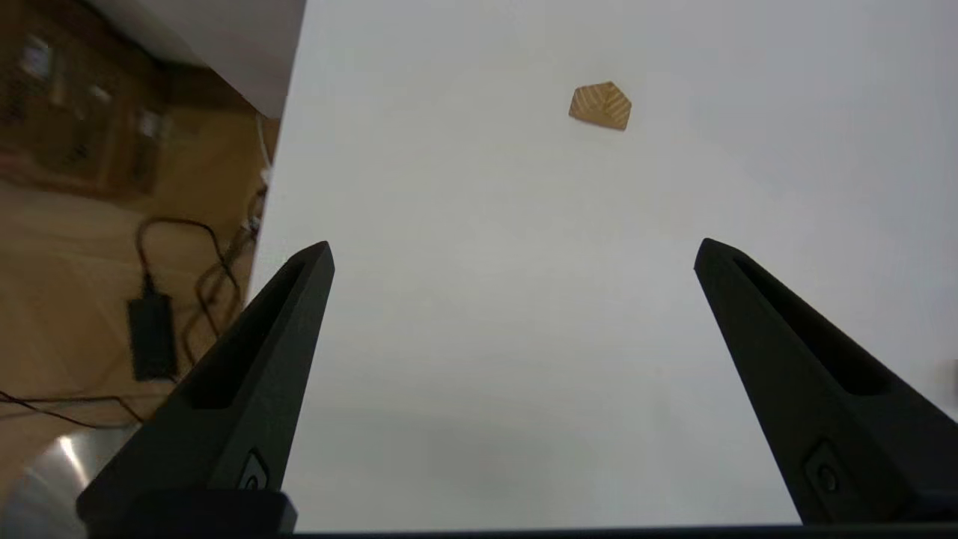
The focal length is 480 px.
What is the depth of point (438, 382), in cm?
37.5
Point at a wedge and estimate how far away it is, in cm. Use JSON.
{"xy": [600, 106], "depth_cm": 38.5}
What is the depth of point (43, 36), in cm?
83.0
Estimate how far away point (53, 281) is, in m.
1.13
